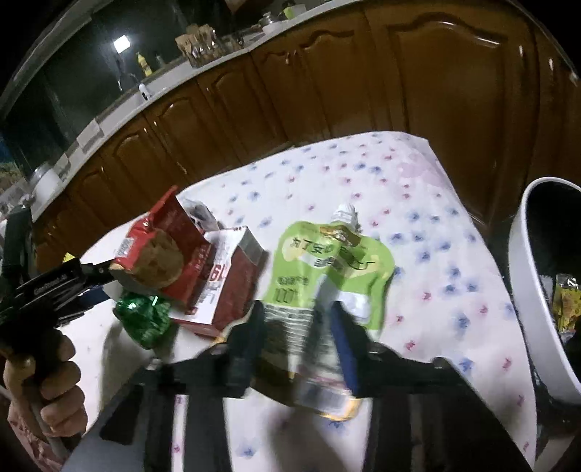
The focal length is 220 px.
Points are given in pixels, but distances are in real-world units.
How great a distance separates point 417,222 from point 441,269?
0.147 feet

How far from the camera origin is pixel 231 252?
161 mm

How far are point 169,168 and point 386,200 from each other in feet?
4.39

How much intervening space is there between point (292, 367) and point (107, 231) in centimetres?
159.2

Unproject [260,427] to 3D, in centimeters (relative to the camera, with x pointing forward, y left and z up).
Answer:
(10.1, 2.1, -10.7)

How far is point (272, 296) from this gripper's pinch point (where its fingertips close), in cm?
2.0

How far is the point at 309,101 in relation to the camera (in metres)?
0.88

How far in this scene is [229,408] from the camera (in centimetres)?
11.4

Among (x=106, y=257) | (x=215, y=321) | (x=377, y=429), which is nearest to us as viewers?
(x=377, y=429)

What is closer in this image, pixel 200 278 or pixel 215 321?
pixel 215 321

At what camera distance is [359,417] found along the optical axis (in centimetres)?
9.0

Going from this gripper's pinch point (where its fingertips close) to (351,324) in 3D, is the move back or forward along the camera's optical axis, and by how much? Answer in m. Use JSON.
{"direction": "back", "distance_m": 0.032}

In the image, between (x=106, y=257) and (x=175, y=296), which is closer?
(x=175, y=296)

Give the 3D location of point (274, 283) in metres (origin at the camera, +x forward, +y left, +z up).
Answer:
(0.146, 0.014, -0.022)

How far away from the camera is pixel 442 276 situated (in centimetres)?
11.9

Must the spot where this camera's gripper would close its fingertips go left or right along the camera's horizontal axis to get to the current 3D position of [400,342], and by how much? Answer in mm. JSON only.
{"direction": "right", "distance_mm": 58}

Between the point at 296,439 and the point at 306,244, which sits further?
the point at 306,244

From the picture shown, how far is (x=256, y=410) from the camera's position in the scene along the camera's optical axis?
0.360ft

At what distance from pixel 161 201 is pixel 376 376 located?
17.1 cm

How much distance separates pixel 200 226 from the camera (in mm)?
196

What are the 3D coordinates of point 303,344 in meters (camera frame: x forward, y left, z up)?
(0.107, -0.004, -0.048)

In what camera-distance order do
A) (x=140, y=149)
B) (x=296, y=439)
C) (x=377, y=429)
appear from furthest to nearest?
(x=140, y=149) > (x=296, y=439) > (x=377, y=429)

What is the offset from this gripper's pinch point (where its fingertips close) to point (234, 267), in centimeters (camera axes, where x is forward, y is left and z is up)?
(2.8, 4.5, 2.4)

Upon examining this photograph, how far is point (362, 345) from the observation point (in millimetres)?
81

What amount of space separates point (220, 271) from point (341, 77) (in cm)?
81.2

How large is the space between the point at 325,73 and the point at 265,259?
2.769 ft

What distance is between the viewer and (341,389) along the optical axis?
92 mm
